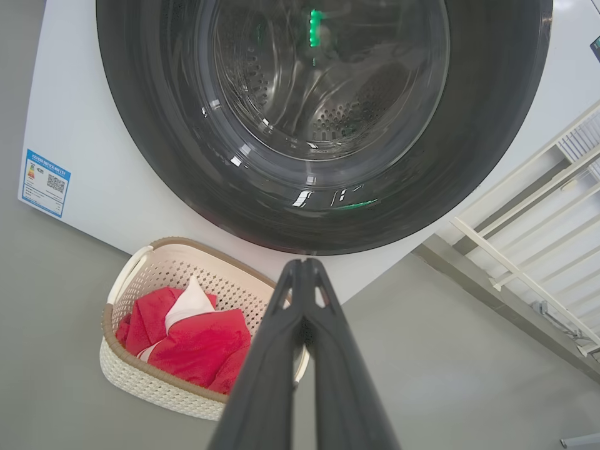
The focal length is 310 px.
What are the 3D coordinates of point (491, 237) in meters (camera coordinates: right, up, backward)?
(0.998, -0.067, -1.545)

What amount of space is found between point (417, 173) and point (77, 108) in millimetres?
462

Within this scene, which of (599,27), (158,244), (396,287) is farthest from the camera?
(396,287)

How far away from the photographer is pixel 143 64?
13.17 inches

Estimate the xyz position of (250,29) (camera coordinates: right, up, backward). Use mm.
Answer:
(-62, 247, -370)

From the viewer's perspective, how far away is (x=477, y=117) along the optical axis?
34.1 centimetres

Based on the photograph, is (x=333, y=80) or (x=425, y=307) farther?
(x=425, y=307)

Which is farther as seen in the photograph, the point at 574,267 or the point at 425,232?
the point at 574,267

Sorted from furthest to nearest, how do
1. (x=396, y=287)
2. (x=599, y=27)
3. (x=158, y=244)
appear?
(x=396, y=287) → (x=158, y=244) → (x=599, y=27)

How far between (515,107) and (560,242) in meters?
1.557

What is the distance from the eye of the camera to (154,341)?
42.7 centimetres

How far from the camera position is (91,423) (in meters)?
0.375

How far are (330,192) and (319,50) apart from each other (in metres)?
0.188

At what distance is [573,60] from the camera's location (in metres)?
0.331

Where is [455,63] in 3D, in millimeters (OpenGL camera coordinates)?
(174, 180, -324)

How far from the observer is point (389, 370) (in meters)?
0.794

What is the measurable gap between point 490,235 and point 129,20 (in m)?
1.723

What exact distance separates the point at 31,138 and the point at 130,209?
168mm

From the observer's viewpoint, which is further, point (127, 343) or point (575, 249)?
point (575, 249)

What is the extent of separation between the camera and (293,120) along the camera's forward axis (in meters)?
0.437

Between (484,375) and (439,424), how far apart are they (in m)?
0.436

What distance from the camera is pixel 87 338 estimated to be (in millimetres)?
431

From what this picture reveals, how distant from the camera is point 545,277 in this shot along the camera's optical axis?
1599 millimetres
